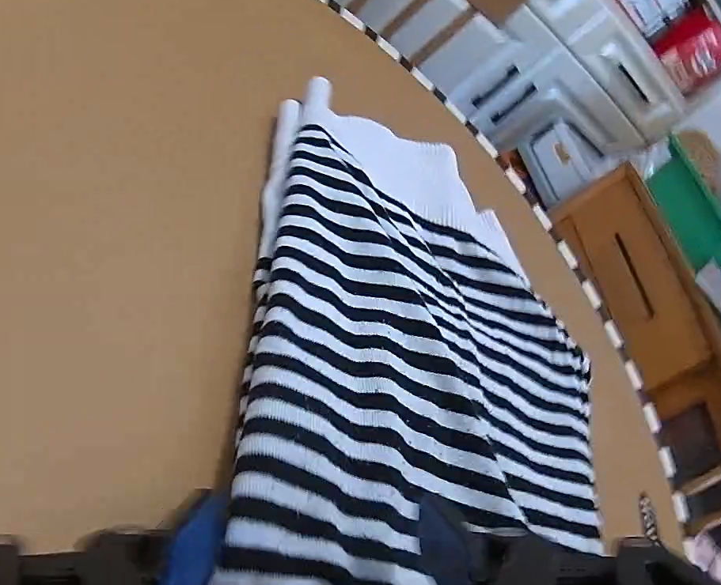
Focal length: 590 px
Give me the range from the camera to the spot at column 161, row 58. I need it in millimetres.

275mm

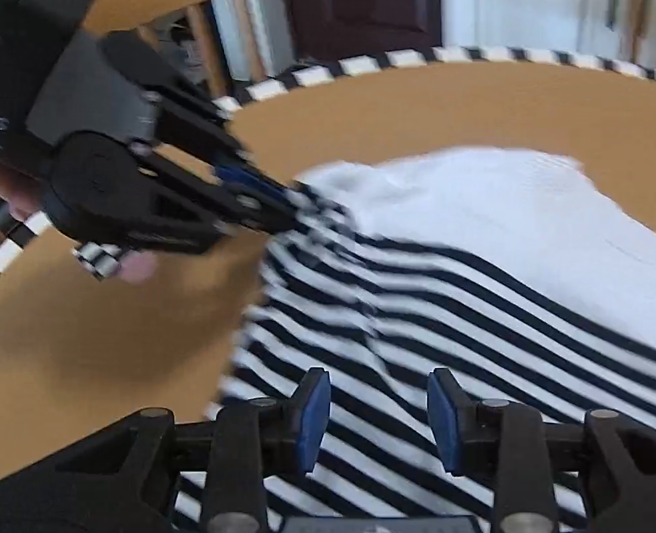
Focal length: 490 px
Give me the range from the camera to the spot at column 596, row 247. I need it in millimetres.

234mm

